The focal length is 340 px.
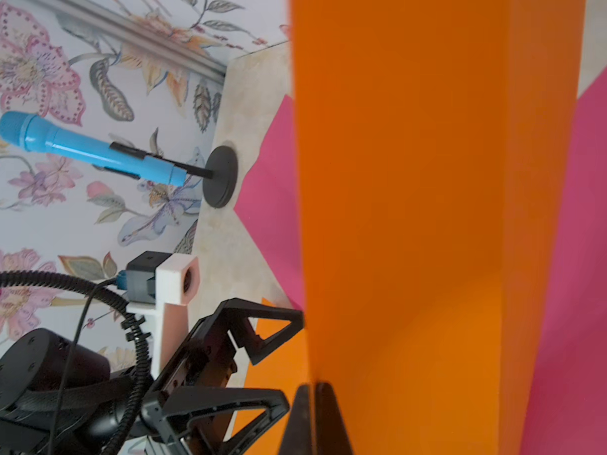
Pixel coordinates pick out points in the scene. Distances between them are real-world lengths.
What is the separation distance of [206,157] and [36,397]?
0.58 metres

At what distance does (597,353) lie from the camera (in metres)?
0.22

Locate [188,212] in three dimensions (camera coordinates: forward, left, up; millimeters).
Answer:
(760, 256, 33)

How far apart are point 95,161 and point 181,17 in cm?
25.3

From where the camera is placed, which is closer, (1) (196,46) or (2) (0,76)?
(2) (0,76)

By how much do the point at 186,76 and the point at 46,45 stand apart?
0.759 ft

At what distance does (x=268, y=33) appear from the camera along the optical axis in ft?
1.71

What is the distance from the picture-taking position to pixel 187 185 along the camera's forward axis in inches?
29.36

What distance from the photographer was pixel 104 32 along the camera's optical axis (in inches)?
23.14

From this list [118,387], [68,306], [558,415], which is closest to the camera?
[558,415]

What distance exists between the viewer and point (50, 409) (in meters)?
0.23

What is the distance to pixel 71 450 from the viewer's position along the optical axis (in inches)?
9.94

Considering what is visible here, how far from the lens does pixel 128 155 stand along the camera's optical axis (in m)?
0.49

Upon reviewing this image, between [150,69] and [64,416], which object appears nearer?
[64,416]

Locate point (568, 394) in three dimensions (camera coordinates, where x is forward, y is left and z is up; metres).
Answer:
(0.229, -0.184, -0.108)

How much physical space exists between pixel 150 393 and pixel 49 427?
0.218 ft

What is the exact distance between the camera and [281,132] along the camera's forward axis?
522 mm

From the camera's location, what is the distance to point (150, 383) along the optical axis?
0.27 meters

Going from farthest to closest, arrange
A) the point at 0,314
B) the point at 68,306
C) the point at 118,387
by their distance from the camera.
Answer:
the point at 68,306
the point at 0,314
the point at 118,387

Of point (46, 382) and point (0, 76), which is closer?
point (46, 382)

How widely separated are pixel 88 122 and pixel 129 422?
1.746ft

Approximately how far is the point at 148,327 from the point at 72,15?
55.3 cm

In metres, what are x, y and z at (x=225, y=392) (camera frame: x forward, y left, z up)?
(0.233, 0.053, -0.105)
